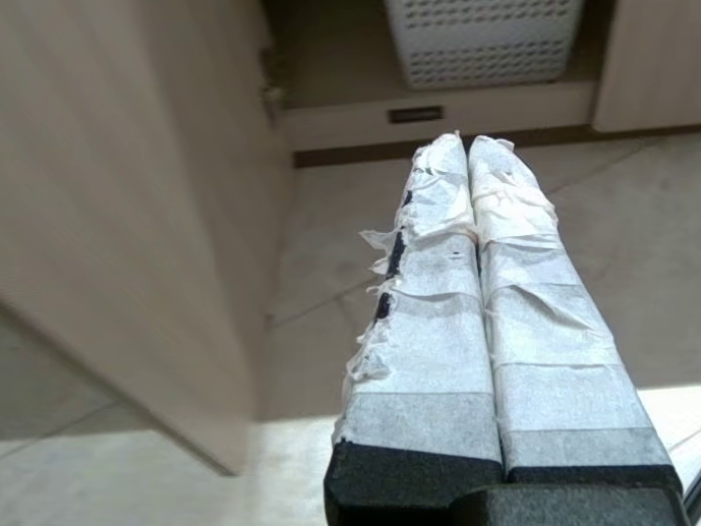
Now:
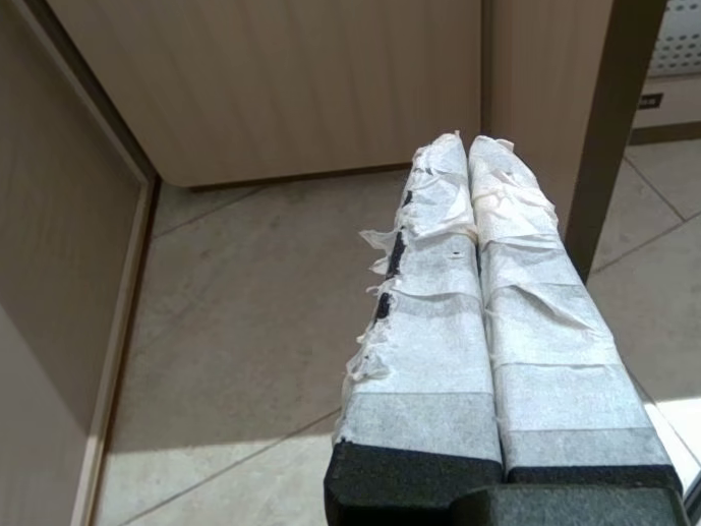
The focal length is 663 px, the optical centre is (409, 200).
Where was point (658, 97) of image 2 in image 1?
[438, 109]
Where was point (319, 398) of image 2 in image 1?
[83, 400]
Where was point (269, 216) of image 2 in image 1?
hidden
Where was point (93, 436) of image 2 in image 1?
out of view
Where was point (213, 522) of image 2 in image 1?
out of view
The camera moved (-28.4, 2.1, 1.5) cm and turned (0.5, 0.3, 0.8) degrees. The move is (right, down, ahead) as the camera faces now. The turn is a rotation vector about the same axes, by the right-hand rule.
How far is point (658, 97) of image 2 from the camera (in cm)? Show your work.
Same point in image 1: (438, 109)
Lens distortion: small
With the camera's turn undone = (438, 109) rotated by (-0.5, -0.3, -0.8) degrees = (433, 115)
Disparity in x = 433 - 658 = -225 px
Pixels from centre = 433 - 409 = 24 px
Depth = (focal length * move right - pixels from centre * move ahead) / disparity = (663 * (-28.4) - 24 * 1.5) / (-225) = (-18829.2 - 36) / (-225) = -18865.2 / (-225) = 83.8 cm
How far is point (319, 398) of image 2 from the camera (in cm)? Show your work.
Same point in image 1: (83, 400)
Lens distortion: small
With the camera's turn undone = (83, 400) rotated by (-0.5, -0.3, -0.8) degrees = (81, 411)
Disparity in x = 81 - 319 = -238 px
Pixels from centre = 81 - 409 = -328 px
Depth = (focal length * move right - pixels from centre * move ahead) / disparity = (663 * (-28.4) - (-328) * 1.5) / (-238) = (-18829.2 - (-492)) / (-238) = -18337.2 / (-238) = 77.0 cm
